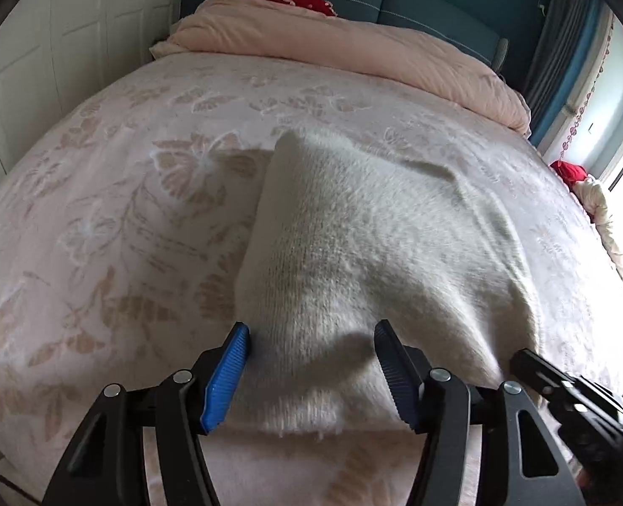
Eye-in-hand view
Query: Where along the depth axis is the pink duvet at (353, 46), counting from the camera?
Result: about 0.612 m
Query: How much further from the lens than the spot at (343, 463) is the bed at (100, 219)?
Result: about 0.061 m
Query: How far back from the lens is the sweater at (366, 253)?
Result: about 0.128 m
